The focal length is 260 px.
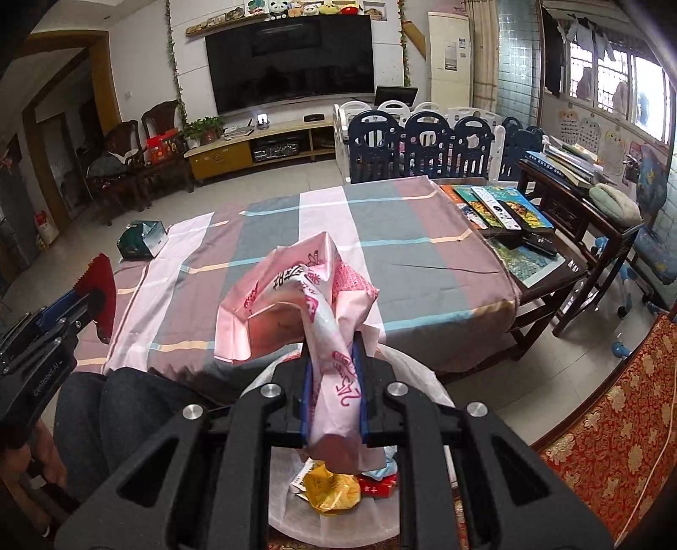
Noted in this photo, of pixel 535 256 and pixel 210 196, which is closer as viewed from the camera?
pixel 535 256

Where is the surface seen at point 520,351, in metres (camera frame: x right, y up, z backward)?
(0.639, -0.266, -0.708)

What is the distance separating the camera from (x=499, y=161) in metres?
1.606

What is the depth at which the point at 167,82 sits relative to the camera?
175.2 centimetres

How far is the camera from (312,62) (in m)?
1.936

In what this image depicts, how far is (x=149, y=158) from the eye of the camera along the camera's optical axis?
1.897 m

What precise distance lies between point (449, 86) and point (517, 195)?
7.048 feet

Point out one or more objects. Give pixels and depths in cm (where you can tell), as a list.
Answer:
- pink plastic bag (295, 305): 11.2 cm
- yellow wrapper (334, 493): 25.2 cm
- striped tablecloth (405, 262): 48.3 cm
- white trash bag (418, 380)

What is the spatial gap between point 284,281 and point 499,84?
10.713ft

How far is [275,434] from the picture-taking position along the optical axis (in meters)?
0.063

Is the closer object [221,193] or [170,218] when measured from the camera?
[170,218]

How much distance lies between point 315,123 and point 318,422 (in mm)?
2516

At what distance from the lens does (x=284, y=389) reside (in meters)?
0.077

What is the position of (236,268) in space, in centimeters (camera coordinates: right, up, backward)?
(-20.4, 1.3, -51.2)

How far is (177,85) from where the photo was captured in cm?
181.0

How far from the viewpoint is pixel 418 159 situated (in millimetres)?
1595

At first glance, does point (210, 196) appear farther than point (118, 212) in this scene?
No

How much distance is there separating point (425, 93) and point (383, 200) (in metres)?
2.634
